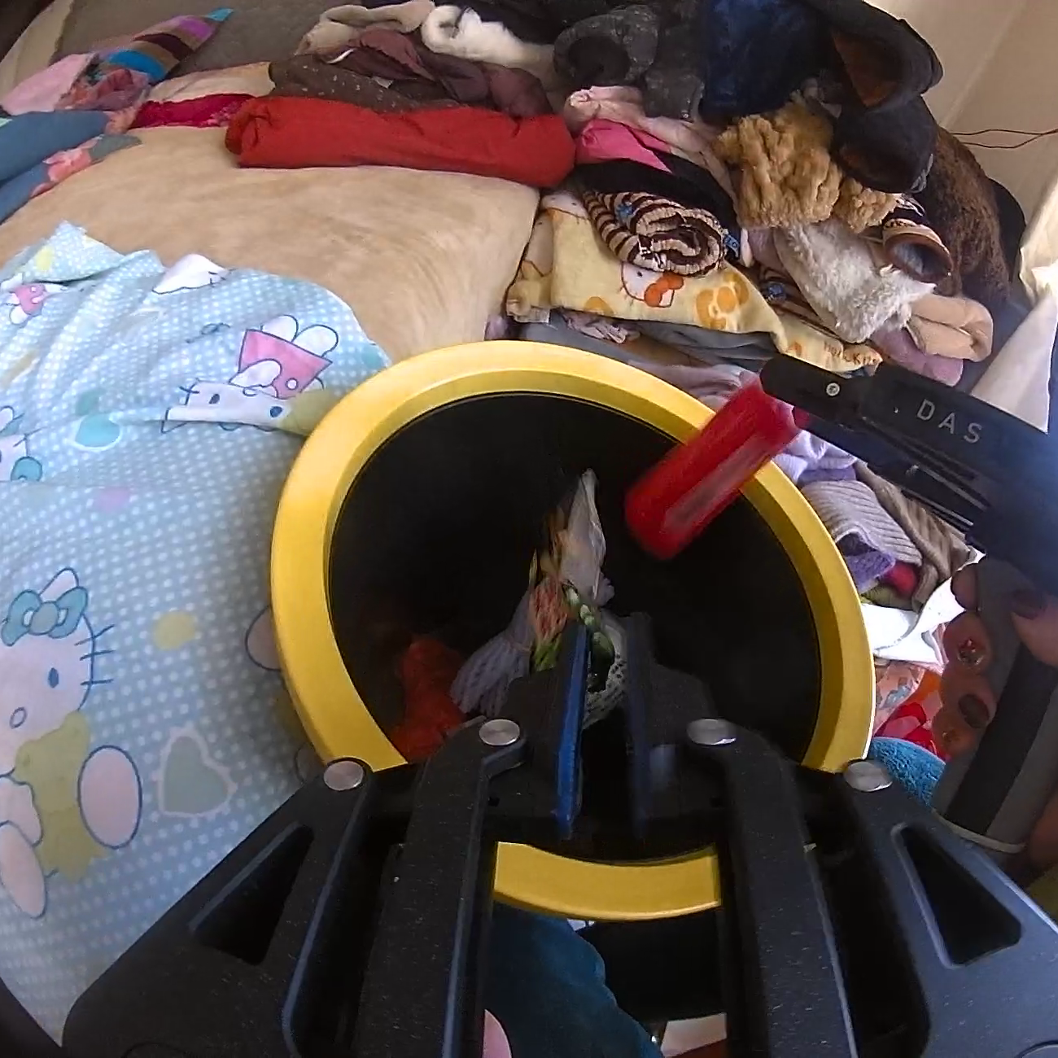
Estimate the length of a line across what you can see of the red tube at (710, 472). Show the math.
Actual size ≈ 3.4 cm
Opposite edges: (682, 444), (736, 497)
Size in pixels = √((736 − 682)² + (497 − 444)²) = 76 px
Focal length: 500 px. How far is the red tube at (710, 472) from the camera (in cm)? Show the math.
Depth = focal length × actual size ÷ size in pixels = 500 × 3.4 ÷ 76 = 22.4 cm
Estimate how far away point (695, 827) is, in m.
0.066
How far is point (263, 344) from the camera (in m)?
0.209
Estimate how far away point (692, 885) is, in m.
0.121
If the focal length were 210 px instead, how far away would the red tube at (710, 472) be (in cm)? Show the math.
Depth = focal length × actual size ÷ size in pixels = 210 × 3.4 ÷ 76 = 9.4 cm
